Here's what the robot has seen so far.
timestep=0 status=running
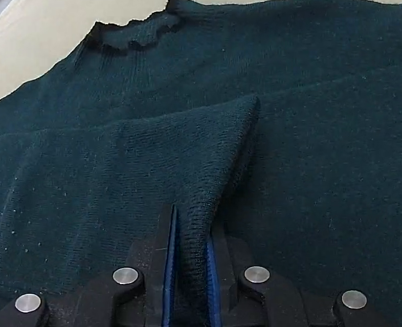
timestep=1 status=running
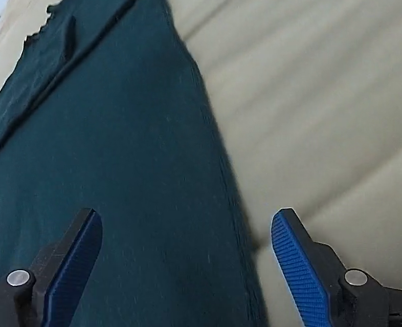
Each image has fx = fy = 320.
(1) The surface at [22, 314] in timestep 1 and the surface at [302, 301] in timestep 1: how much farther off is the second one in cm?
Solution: 2.1 cm
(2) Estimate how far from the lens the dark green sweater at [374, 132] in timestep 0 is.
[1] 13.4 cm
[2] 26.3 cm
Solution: 1
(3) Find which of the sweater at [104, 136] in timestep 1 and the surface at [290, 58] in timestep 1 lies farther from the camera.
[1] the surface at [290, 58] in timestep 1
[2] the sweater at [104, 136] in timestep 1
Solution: 2
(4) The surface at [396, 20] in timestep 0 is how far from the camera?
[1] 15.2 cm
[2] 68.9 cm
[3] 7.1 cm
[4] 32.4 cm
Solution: 1
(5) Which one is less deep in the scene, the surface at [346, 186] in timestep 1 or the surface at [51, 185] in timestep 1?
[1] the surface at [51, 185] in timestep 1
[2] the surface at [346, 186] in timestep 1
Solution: 2
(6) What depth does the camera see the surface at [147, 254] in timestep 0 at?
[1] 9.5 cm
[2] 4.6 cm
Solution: 1
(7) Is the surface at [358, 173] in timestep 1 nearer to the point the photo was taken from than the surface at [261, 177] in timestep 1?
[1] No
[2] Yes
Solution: 2
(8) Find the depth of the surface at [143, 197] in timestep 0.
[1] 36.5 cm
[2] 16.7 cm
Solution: 2
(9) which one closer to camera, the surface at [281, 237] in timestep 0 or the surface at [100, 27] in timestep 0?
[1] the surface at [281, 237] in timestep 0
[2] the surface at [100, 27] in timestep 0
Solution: 1
